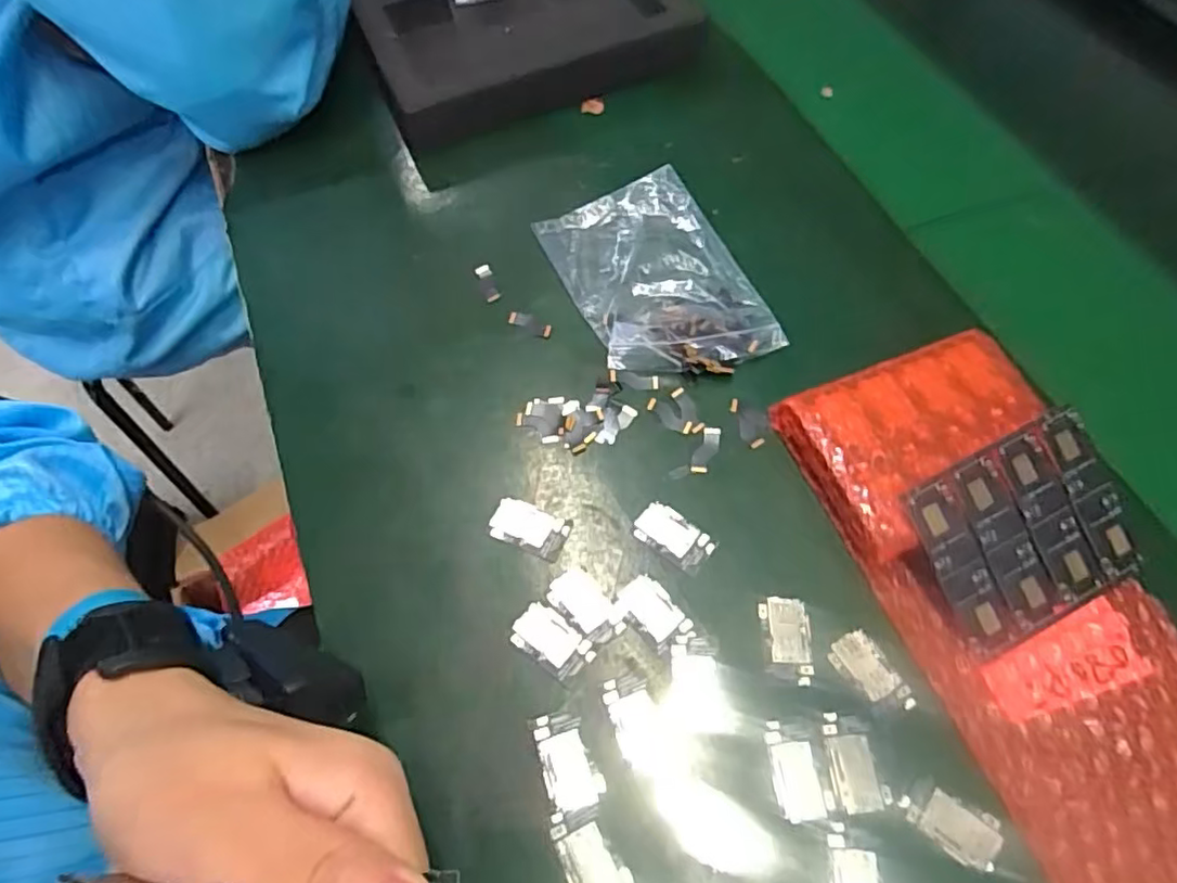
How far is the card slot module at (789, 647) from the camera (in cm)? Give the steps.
Endpoints: (780, 596), (797, 684)
Physical span ~ 4.0 cm
Apparent span = sqrt((797 - 780)**2 + (684 - 596)**2) = 90 px
Focal length ~ 670 px
Distance = focal length * physical span / apparent span = 670 * 4.0 / 90 = 29.8 cm
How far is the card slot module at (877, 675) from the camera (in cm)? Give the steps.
Endpoints: (843, 634), (909, 710)
Physical span ~ 4.4 cm
Apparent span = sqrt((909 - 843)**2 + (710 - 634)**2) = 101 px
Distance = focal length * physical span / apparent span = 670 * 4.4 / 101 = 29.2 cm
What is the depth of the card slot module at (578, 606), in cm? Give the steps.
Endpoints: (556, 577), (615, 633)
Physical span ~ 3.8 cm
Apparent span = sqrt((615 - 556)**2 + (633 - 577)**2) = 81 px
Distance = focal length * physical span / apparent span = 670 * 3.8 / 81 = 31.4 cm
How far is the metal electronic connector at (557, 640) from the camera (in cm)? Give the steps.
Endpoints: (519, 616), (582, 667)
Physical span ~ 3.7 cm
Apparent span = sqrt((582 - 519)**2 + (667 - 616)**2) = 81 px
Distance = focal length * physical span / apparent span = 670 * 3.7 / 81 = 30.6 cm
